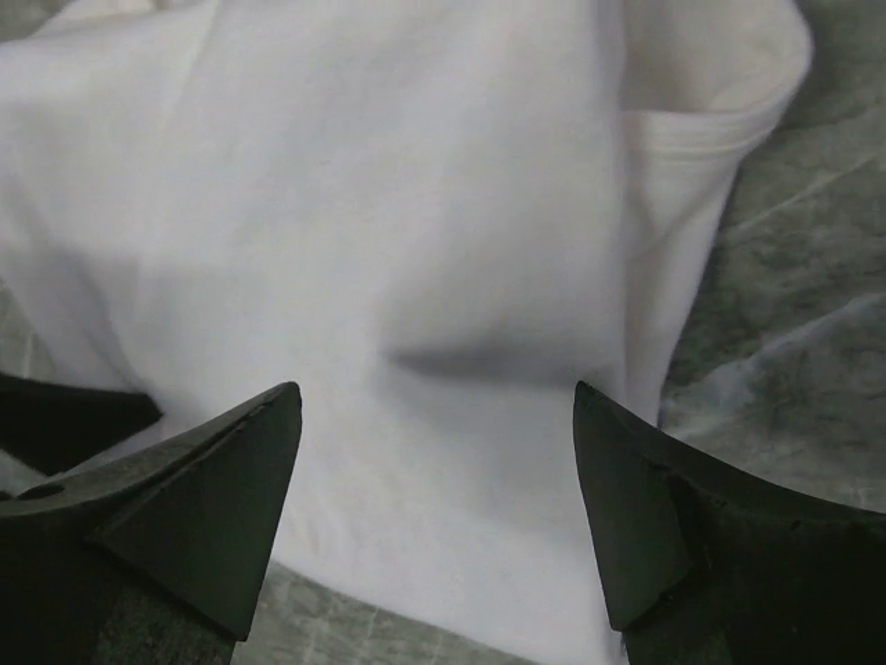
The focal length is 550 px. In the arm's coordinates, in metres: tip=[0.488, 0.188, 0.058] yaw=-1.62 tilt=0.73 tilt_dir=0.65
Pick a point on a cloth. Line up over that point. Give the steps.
Cloth: pixel (432, 211)
Spot straight below the gripper: (462, 377)
Gap right in the picture ≈ -0.008 m
Gap up in the picture ≈ 0.048 m
Picture right, in the arm's axes = (cos(yaw), sin(yaw)) = (cos(-1.62), sin(-1.62)) = (-0.049, -0.999)
Picture up, in the arm's axes = (-sin(yaw), cos(yaw)) = (0.999, -0.049)
Move = gap right · picture right + gap up · picture up = -0.008 · (-0.049, -0.999) + 0.048 · (0.999, -0.049) = (0.048, 0.006) m
Goal = tip + move = (0.488, 0.188) + (0.048, 0.006) = (0.536, 0.194) m
Distance to move = √(0.048² + 0.006²) = 0.048 m
Lined up before moving (within 0.02 m)? 0.048 ≥ 0.02, so no
